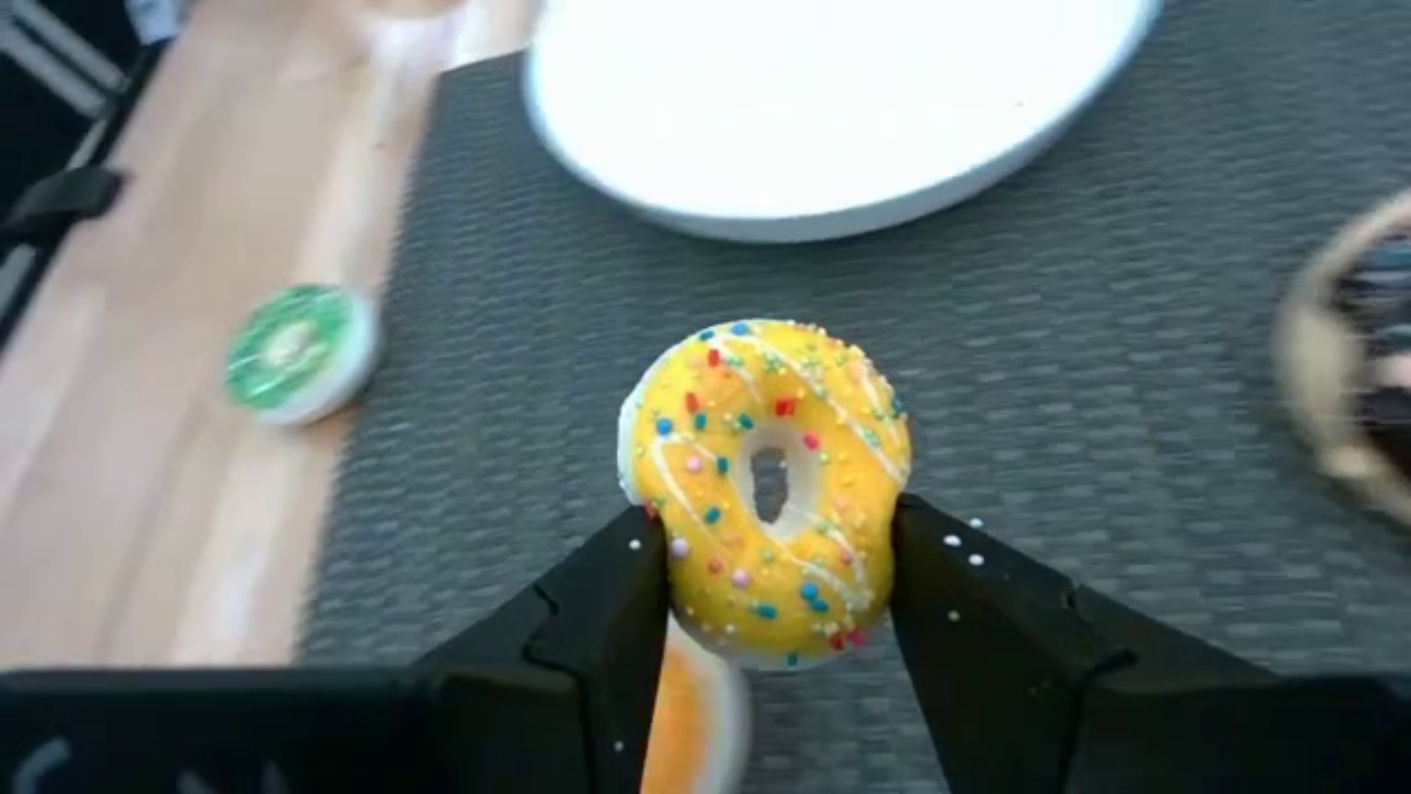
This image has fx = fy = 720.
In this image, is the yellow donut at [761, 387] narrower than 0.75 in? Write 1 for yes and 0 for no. 0
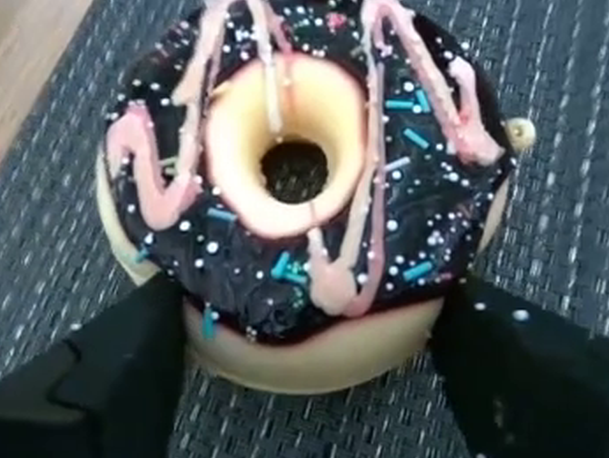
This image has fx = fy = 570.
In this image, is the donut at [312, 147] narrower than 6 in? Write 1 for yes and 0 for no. 1
